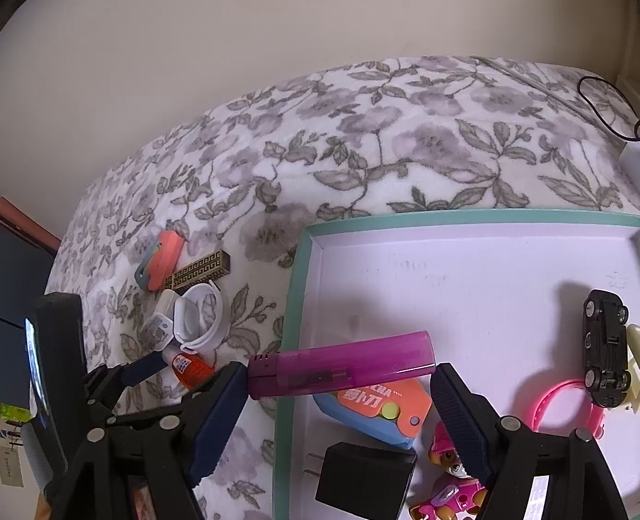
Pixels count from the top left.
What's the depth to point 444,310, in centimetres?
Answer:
Estimated at 17cm.
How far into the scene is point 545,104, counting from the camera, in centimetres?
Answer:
About 21cm.
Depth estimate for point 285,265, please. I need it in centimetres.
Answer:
I'd say 23cm.
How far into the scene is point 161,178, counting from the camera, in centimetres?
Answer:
Maybe 40cm.
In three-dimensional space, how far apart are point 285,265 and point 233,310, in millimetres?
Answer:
Straight line: 59mm.
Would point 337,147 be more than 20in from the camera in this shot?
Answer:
Nope
